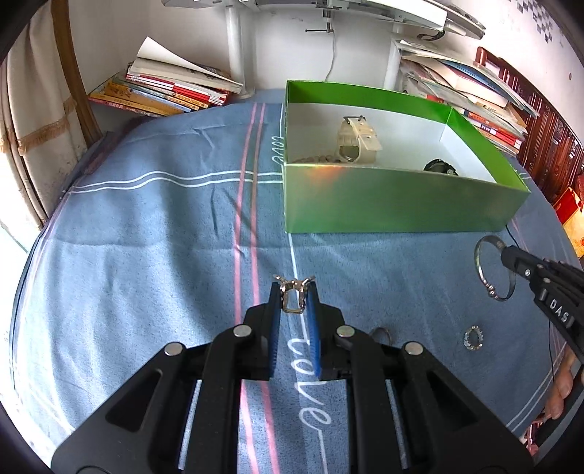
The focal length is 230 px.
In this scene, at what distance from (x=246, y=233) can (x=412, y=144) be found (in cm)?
28.7

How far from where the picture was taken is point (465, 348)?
12.5 cm

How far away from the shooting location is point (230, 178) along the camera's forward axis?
0.236m

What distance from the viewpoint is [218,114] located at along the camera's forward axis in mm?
330

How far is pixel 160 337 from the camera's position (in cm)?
13.4

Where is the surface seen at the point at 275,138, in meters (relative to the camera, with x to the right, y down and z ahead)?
(-0.022, -0.127, 0.288)

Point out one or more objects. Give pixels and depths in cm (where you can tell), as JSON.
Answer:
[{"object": "gold ring", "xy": [293, 300]}, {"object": "blue cloth", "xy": [164, 255], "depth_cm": 17.5}]

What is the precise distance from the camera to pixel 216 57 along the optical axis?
1.247 ft

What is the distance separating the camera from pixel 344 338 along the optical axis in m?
0.074

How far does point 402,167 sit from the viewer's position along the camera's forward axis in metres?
0.256

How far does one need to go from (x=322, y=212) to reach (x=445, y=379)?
0.140 meters

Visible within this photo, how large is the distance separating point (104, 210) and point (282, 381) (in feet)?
0.911

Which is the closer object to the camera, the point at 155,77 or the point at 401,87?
the point at 155,77

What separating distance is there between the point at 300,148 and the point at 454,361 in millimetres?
283

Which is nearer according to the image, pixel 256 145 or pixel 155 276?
pixel 155 276

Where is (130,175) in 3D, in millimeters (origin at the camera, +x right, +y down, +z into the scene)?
(-225, -78, 249)

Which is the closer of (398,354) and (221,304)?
(398,354)

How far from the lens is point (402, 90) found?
1.405 ft
